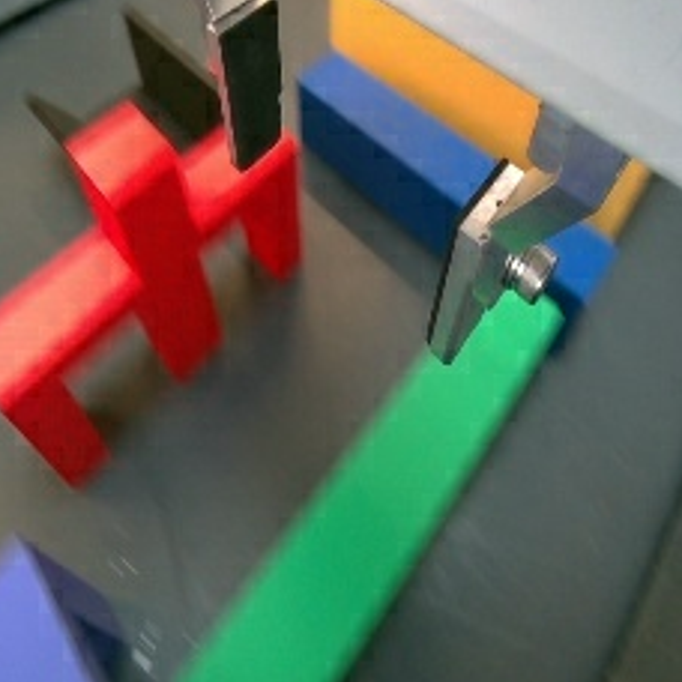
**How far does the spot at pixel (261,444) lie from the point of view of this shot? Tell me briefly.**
23.3cm or so.

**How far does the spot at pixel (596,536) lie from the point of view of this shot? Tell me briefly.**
22.0cm or so.

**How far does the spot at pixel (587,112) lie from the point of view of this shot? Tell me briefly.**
6.2cm or so.

